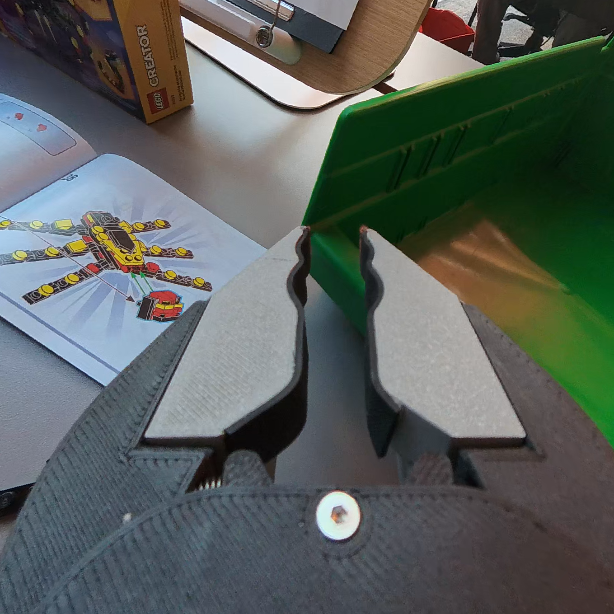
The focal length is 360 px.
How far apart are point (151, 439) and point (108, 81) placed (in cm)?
27.4

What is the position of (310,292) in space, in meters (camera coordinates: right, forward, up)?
(0.003, 0.206, 0.010)

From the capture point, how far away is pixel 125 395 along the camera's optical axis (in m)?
0.08

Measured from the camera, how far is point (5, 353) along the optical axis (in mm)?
172

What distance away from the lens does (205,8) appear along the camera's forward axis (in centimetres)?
21.4

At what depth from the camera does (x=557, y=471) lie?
5.9 centimetres

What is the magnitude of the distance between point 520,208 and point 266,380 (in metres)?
0.27

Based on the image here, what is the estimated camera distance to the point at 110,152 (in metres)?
0.24

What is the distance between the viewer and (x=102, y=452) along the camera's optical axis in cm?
6.8

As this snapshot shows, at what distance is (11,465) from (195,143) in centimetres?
20.4

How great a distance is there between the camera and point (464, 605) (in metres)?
0.04

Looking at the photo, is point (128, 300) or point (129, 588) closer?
point (129, 588)

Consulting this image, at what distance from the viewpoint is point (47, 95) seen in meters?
0.26

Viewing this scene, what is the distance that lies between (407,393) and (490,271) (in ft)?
0.62

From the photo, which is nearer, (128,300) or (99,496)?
(99,496)

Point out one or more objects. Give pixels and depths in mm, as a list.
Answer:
- green bin (584, 160): 279 mm
- instruction booklet (44, 207): 197 mm

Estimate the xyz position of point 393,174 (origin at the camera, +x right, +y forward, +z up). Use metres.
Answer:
(0.044, 0.171, 0.067)

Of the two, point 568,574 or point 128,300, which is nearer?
point 568,574
